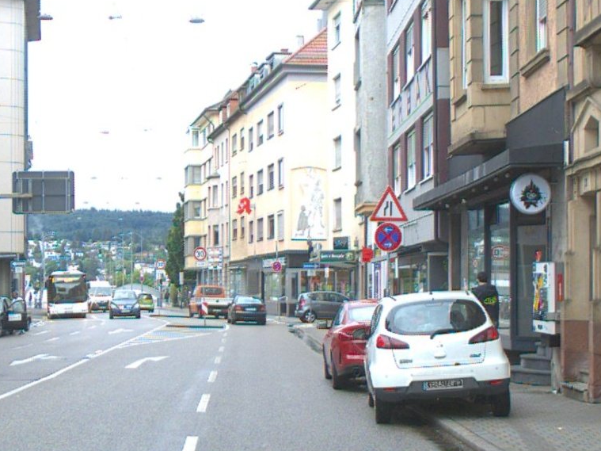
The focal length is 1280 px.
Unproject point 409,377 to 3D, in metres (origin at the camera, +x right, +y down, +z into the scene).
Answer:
(1.31, 1.76, 15.70)

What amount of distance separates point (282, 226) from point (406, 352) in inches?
2480

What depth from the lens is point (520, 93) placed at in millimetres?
23009

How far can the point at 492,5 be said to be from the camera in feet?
78.8

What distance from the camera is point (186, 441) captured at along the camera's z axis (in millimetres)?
13369

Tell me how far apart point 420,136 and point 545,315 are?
14238mm

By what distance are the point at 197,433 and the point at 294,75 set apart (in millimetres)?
64258

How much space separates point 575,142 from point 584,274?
6.18 ft

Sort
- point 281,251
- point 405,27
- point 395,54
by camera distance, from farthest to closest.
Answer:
point 281,251 > point 395,54 > point 405,27

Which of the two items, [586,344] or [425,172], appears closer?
[586,344]

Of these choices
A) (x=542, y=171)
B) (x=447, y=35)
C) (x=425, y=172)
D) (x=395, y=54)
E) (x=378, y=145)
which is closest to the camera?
(x=542, y=171)

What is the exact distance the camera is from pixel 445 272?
33.7 m

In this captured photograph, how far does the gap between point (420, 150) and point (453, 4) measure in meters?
8.16

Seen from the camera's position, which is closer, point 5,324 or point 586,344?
point 586,344

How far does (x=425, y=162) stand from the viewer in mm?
33325

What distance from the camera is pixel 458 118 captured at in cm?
2557

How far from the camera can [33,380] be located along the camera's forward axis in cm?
2249

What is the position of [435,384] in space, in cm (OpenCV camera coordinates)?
(161, 184, 1570)

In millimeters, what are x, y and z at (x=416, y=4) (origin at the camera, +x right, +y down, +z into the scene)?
(3008, -5549, 34542)

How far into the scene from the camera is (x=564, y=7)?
20.0 metres

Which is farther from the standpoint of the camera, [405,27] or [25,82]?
[25,82]

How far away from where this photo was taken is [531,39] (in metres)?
22.4

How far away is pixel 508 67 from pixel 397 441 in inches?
453
